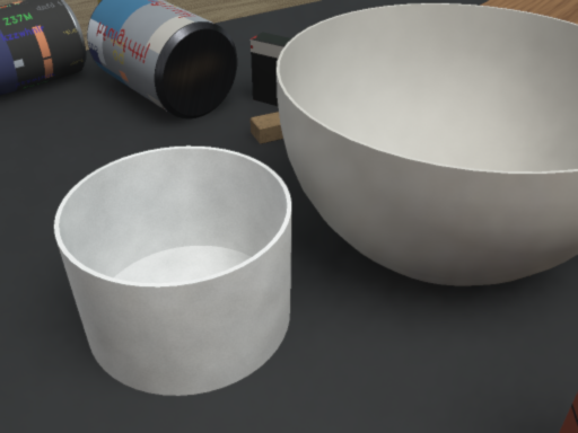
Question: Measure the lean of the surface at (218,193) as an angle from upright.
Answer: about 1 degree

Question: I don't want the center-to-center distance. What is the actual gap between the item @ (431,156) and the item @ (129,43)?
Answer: about 10.8 cm

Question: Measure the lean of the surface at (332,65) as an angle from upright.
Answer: about 9 degrees

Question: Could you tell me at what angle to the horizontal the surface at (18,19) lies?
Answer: about 34 degrees

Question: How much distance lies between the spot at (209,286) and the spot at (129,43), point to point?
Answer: about 27.9 cm

